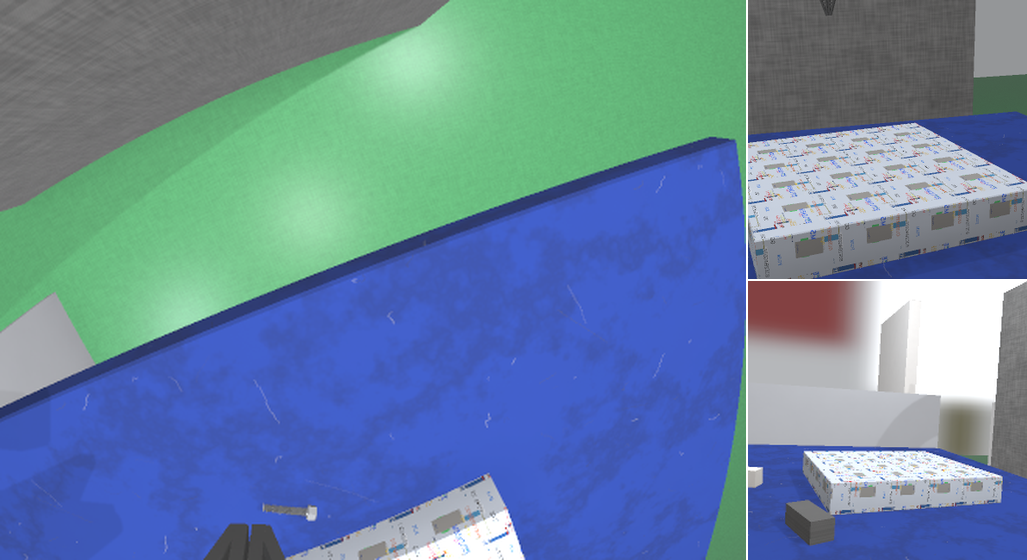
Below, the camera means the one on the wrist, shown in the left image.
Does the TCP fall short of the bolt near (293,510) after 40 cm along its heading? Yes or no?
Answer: No.
